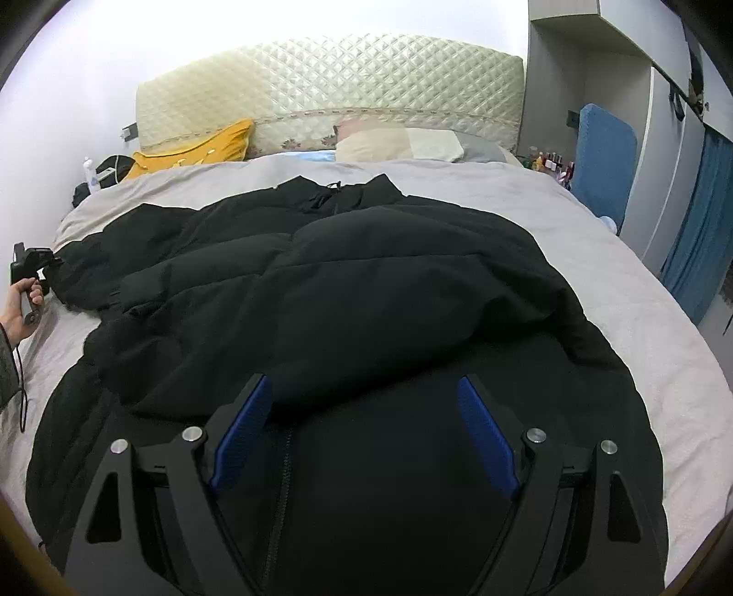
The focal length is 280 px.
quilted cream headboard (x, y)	x=330, y=82
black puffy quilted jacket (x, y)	x=320, y=284
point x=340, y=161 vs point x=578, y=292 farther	point x=340, y=161
